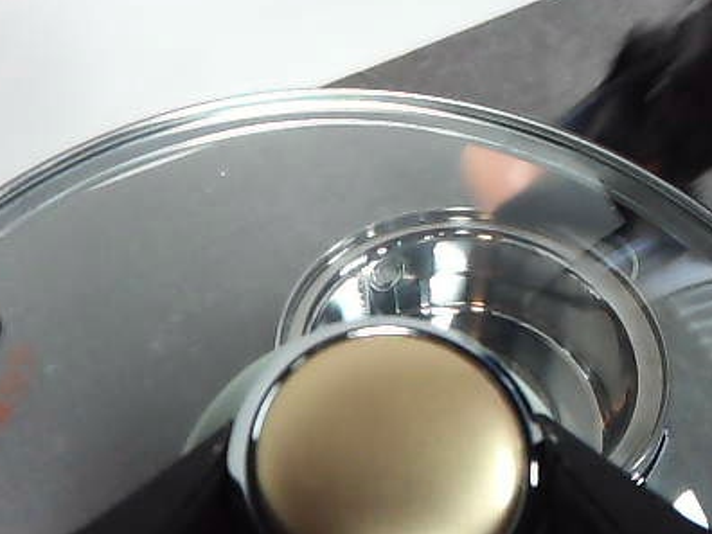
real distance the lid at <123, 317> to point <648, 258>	13.4 cm
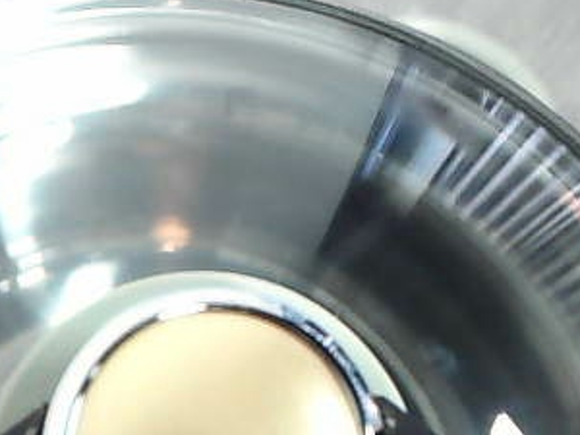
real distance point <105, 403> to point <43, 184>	12.0 cm
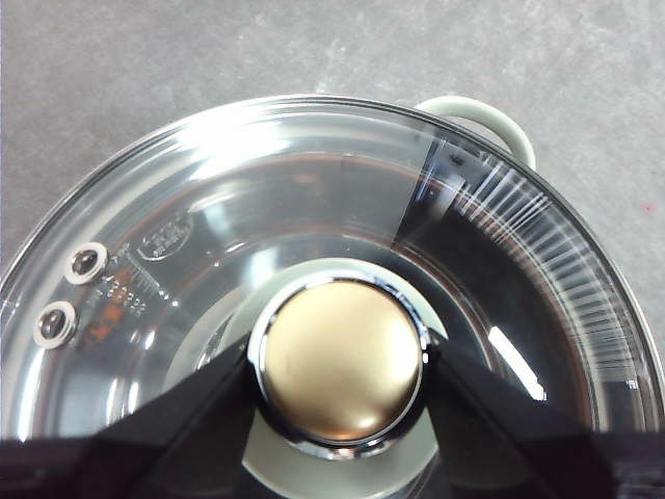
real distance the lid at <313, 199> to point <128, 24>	29.9 cm
